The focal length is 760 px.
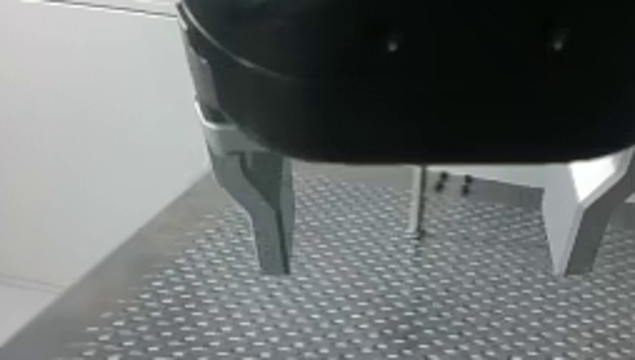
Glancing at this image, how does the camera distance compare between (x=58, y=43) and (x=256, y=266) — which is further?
(x=58, y=43)

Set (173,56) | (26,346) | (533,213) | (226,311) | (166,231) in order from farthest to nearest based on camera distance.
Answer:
1. (173,56)
2. (533,213)
3. (166,231)
4. (226,311)
5. (26,346)

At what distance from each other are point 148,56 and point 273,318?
3.188 ft

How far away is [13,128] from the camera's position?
166.0 cm

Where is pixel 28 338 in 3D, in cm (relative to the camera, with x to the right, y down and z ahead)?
(-21.4, 11.8, 57.2)

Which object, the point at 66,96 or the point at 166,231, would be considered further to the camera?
the point at 66,96

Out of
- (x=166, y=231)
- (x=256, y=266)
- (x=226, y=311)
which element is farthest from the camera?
(x=166, y=231)

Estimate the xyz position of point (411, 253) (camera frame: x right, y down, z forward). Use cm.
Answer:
(8.7, 6.9, 70.1)

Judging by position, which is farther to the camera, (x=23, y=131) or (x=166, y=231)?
(x=23, y=131)

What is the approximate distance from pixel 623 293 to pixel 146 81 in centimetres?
107.7

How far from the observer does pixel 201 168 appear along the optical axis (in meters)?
1.552

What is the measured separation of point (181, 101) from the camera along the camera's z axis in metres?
1.494

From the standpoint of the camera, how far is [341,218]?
761mm

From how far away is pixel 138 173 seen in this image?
5.287ft

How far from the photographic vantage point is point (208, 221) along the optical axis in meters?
0.750

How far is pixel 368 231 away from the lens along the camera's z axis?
74.0 cm

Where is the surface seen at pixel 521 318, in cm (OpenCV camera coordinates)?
(16.7, 11.3, 60.8)

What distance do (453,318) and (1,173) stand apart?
1.391 meters

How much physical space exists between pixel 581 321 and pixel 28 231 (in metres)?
1.471

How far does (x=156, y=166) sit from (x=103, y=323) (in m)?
1.022

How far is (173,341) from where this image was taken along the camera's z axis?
1.878ft

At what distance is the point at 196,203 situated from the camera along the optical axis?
0.783m

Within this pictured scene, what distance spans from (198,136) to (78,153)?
293 mm
